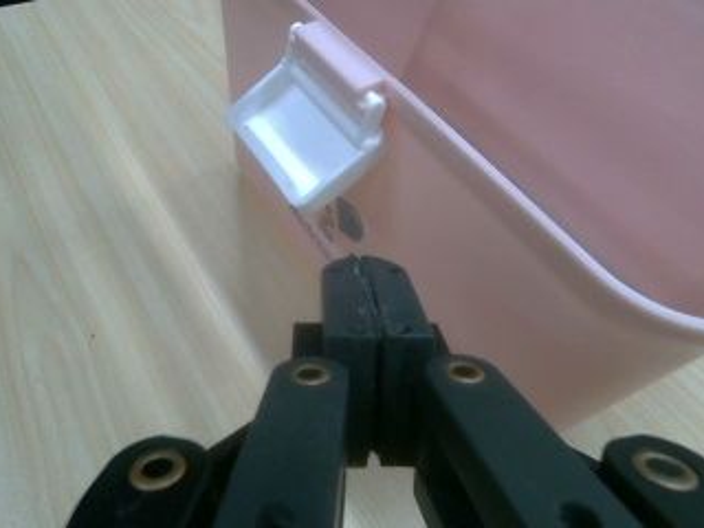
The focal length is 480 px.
depth at the surface at (82, 73) (meters): 0.304
pixel of the box wall: (511, 221)
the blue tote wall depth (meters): no blue tote wall in view
measured depth of the white latch (meters): 0.138
